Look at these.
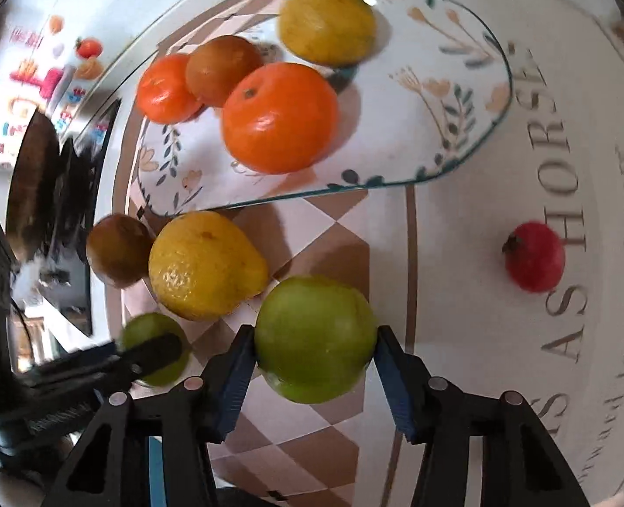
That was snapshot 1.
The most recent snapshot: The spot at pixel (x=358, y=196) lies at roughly 142 millimeters from the camera.
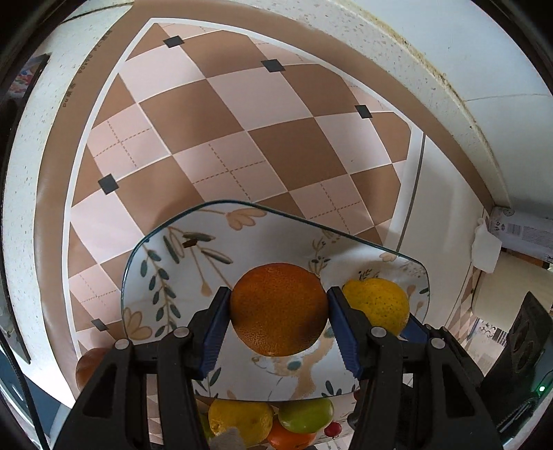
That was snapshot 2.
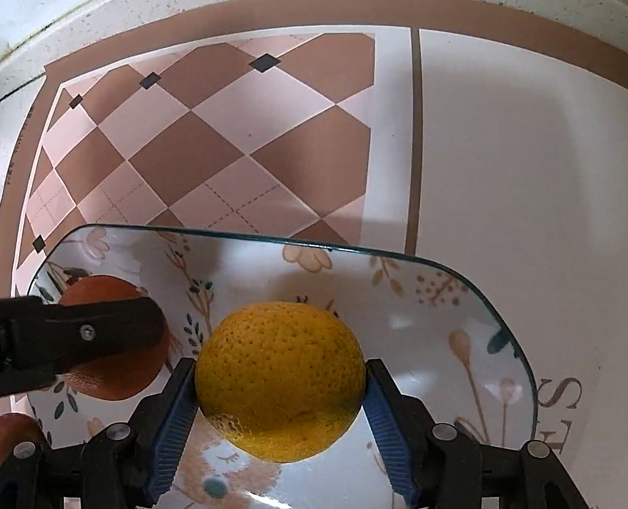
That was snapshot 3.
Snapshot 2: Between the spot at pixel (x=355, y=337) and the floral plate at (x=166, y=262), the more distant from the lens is the floral plate at (x=166, y=262).
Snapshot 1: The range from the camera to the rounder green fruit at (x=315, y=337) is 96 millimeters.
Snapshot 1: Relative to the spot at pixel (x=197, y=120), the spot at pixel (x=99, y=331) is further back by 90 millimeters.
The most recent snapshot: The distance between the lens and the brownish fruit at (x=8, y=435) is 132 millimeters.
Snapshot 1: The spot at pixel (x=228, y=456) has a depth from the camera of 172 millimeters.
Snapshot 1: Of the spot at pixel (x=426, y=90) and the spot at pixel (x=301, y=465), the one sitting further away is the spot at pixel (x=301, y=465).
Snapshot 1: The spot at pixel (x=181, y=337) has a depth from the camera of 161 millimeters.
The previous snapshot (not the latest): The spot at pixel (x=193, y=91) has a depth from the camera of 112 millimeters.
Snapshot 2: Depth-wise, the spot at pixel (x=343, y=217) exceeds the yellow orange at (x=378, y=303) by 32 millimeters.
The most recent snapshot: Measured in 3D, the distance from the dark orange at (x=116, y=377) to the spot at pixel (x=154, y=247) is 62 millimeters.
